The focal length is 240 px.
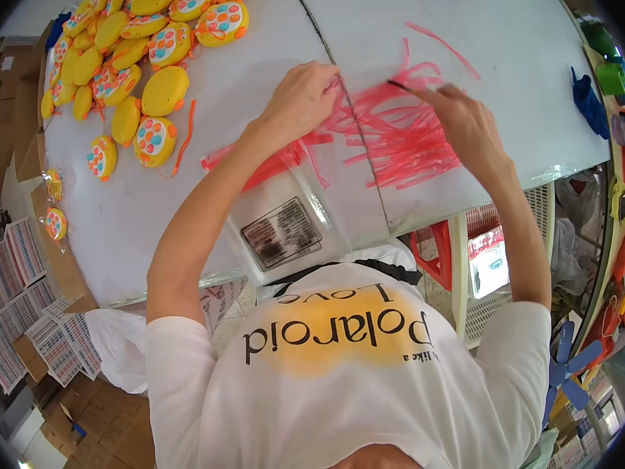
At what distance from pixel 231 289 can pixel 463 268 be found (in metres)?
0.765

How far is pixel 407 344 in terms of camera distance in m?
0.177

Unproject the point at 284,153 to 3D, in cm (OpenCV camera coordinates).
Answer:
(-3.6, -10.5, 30.0)

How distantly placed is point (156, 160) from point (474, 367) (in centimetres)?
49.2

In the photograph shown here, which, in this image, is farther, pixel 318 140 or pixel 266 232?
pixel 266 232

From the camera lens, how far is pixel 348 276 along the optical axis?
0.280 meters

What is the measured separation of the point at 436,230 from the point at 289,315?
568mm

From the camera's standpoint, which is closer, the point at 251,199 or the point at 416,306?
the point at 416,306

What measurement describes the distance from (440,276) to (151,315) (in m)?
0.782

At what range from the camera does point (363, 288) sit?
0.242 metres

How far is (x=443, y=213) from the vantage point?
33.0cm

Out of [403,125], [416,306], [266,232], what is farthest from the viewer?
[266,232]

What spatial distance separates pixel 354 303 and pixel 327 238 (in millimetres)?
137

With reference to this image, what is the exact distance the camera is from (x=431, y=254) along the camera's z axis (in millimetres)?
1082

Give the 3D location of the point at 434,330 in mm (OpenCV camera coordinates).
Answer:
(118, 91, 197)

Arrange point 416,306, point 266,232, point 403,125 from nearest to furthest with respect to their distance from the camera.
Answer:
point 416,306 < point 403,125 < point 266,232

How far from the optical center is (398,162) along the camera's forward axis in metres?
0.311

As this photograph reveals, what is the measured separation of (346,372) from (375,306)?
67 mm

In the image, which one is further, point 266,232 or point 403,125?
point 266,232

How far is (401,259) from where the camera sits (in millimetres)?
386

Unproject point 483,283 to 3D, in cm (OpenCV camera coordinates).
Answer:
(48.2, 13.5, 54.6)

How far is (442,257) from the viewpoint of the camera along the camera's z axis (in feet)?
2.144

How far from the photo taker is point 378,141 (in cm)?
30.8
